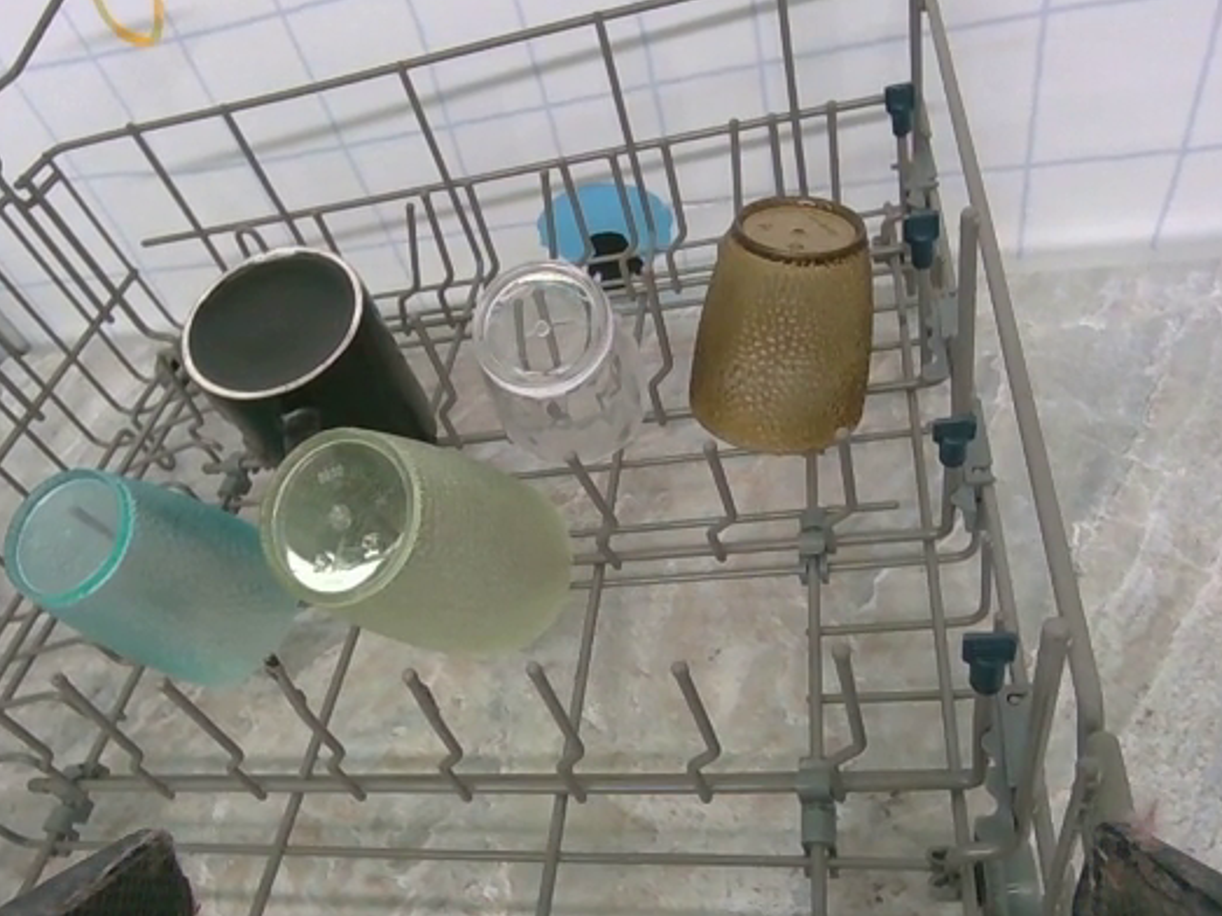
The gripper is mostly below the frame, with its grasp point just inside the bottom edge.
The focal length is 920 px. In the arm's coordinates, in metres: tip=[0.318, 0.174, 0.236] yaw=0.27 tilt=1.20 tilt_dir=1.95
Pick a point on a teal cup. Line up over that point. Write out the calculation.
Teal cup: at (150, 578)
Where the gripper would land: below the image
Error right in the image ≈ -0.216 m
Error up in the image ≈ 0.180 m
Image right, in the arm's axes = (cos(yaw), sin(yaw)) = (cos(0.27), sin(0.27)) = (0.964, 0.267)
Image up, in the arm's axes = (-sin(yaw), cos(yaw)) = (-0.267, 0.964)
Move = error right × image right + error up × image up = -0.216 × (0.964, 0.267) + 0.180 × (-0.267, 0.964) = (-0.256, 0.116) m
Target = tip + move = (0.318, 0.174) + (-0.256, 0.116) = (0.062, 0.290) m
Length of the move = √((-0.256)² + 0.116²) = 0.281 m
Lined up to begin with (within 0.02 m)? 0.281 ≥ 0.02, so no
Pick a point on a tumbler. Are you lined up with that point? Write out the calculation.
Tumbler: at (786, 321)
Where the gripper would land: below the image
Error right in the image ≈ 0.030 m
Error up in the image ≈ 0.244 m
Image right, in the arm's axes = (cos(yaw), sin(yaw)) = (cos(0.27), sin(0.27)) = (0.964, 0.267)
Image up, in the arm's axes = (-sin(yaw), cos(yaw)) = (-0.267, 0.964)
Move = error right × image right + error up × image up = 0.030 × (0.964, 0.267) + 0.244 × (-0.267, 0.964) = (-0.036, 0.243) m
Target = tip + move = (0.318, 0.174) + (-0.036, 0.243) = (0.282, 0.417) m
Length of the move = √((-0.036)² + 0.243²) = 0.246 m
Lined up (within 0.02 m)? 0.246 ≥ 0.02, so no
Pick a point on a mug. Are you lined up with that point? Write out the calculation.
Mug: at (297, 335)
Where the gripper would land: below the image
Error right in the image ≈ -0.163 m
Error up in the image ≈ 0.277 m
Image right, in the arm's axes = (cos(yaw), sin(yaw)) = (cos(0.27), sin(0.27)) = (0.964, 0.267)
Image up, in the arm's axes = (-sin(yaw), cos(yaw)) = (-0.267, 0.964)
Move = error right × image right + error up × image up = -0.163 × (0.964, 0.267) + 0.277 × (-0.267, 0.964) = (-0.231, 0.224) m
Target = tip + move = (0.318, 0.174) + (-0.231, 0.224) = (0.087, 0.398) m
Length of the move = √((-0.231)² + 0.224²) = 0.322 m
Lined up (within 0.02 m)? 0.322 ≥ 0.02, so no
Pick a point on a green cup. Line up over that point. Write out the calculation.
Green cup: at (428, 543)
Where the gripper would land: below the image
Error right in the image ≈ -0.092 m
Error up in the image ≈ 0.155 m
Image right, in the arm's axes = (cos(yaw), sin(yaw)) = (cos(0.27), sin(0.27)) = (0.964, 0.267)
Image up, in the arm's axes = (-sin(yaw), cos(yaw)) = (-0.267, 0.964)
Move = error right × image right + error up × image up = -0.092 × (0.964, 0.267) + 0.155 × (-0.267, 0.964) = (-0.130, 0.125) m
Target = tip + move = (0.318, 0.174) + (-0.130, 0.125) = (0.188, 0.299) m
Length of the move = √((-0.130)² + 0.125²) = 0.180 m
Lined up to begin with (within 0.02 m)? 0.180 ≥ 0.02, so no
